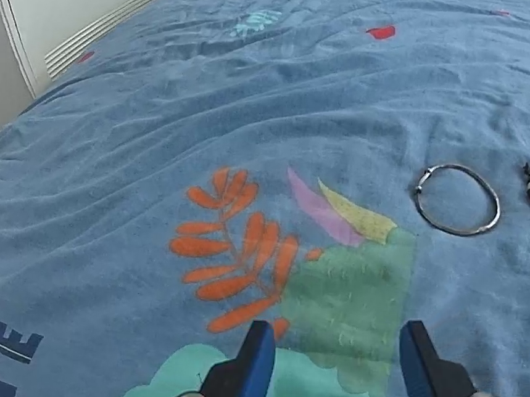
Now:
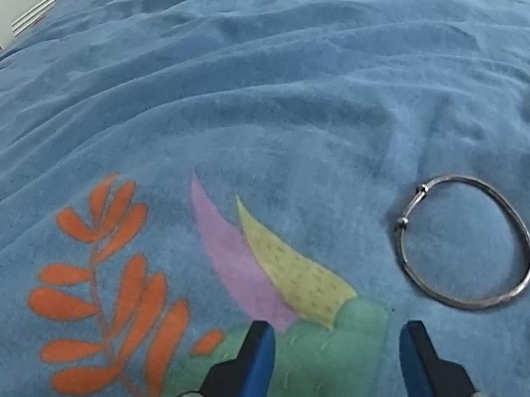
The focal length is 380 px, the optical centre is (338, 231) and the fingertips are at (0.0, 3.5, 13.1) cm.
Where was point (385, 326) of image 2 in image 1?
[414, 241]
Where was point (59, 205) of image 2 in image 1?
[183, 186]
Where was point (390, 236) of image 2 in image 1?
[411, 197]
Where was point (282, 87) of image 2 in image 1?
[335, 113]
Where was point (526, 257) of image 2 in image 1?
[494, 207]
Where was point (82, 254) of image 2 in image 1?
[211, 215]
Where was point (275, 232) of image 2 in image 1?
[344, 196]
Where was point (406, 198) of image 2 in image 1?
[418, 176]
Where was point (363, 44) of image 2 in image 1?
[381, 83]
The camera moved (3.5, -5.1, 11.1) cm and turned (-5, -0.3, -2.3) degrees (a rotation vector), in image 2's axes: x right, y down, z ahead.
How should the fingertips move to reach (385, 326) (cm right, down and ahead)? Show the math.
In image 1: (414, 241)
Lens distortion: small
Without the rotation = (414, 241) rotated by (5, 0.3, 2.3) degrees = (416, 211)
Disparity in y = 211 - 326 = -115 px
Pixels from centre = 211 - 231 = -20 px
Depth = (focal length * move down - pixels from centre * move ahead) / disparity = (380 * (-5.1) - (-20) * 11.1) / (-115) = (-1938 - (-222)) / (-115) = -1716 / (-115) = 14.9 cm
Right of the camera ≈ 1.9 cm
Down from the camera ≈ 3.9 cm
From the fingertips = (right, down, depth) - fingertips = (1.9, 3.9, 14.9) - (0.0, 3.5, 13.1) = (1.9, 0.4, 1.8) cm
Would the fingertips close on that exact spot? no
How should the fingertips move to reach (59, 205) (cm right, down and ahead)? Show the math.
In image 1: (183, 186)
Lens distortion: too large to triangulate
Estimated depth ≈ 17.0 cm
Right of the camera ≈ -15.6 cm
Down from the camera ≈ -1.5 cm
From the fingertips = (right, down, depth) - fingertips = (-15.6, -1.5, 17.0) - (0.0, 3.5, 13.1) = (-15.6, -5.0, 3.9) cm
Would the fingertips close on that exact spot? no
